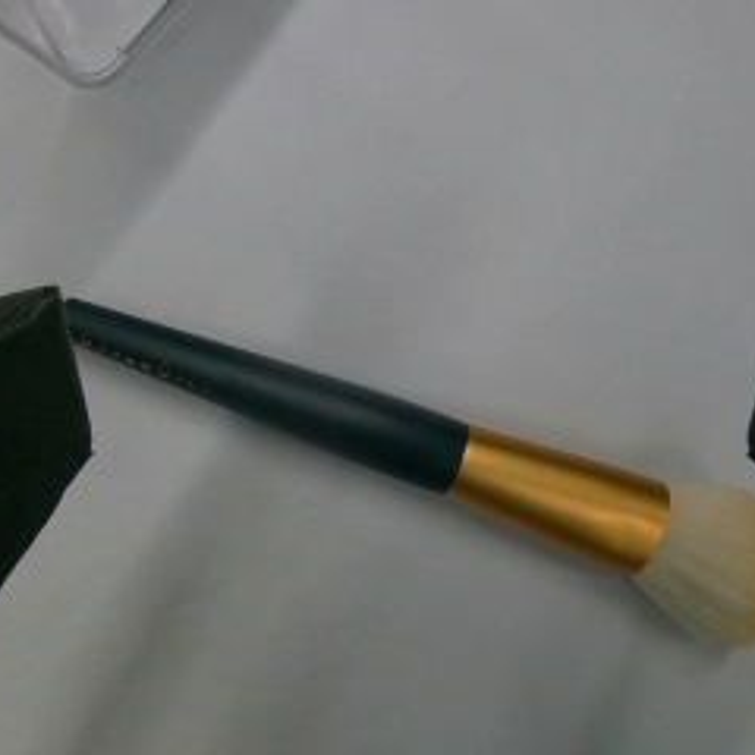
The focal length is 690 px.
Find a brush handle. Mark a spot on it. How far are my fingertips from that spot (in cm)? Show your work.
Where the fingertips would meet: pixel (411, 348), depth ~ 10.8 cm
Brush handle: pixel (379, 432), depth ~ 14.6 cm
Ahead = object depth - fingertip depth = 14.6 - 10.8 = 3.8 cm
Right of the fingertips ~ -0.5 cm
Down from the fingertips ~ 1.6 cm
Straight-line distance = sqrt(ahead**2 + right**2 + down**2) = sqrt(3.8**2 + (-0.5)**2 + 1.6**2) = 4.2 cm
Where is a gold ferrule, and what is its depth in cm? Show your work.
Pixel: (586, 504)
Edge pixels: (464, 465), (663, 534)
Size in the image = sqrt((663 - 464)**2 + (534 - 465)**2) = 211 px
Physical size ~ 4.5 cm
Depth = focal length * physical size / size in the image = 690 * 4.5 / 211 = 14.7 cm
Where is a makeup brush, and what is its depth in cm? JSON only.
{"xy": [687, 539], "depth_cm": 14.4}
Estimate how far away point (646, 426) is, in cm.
16.6
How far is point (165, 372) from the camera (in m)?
0.147
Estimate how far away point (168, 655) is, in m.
0.147
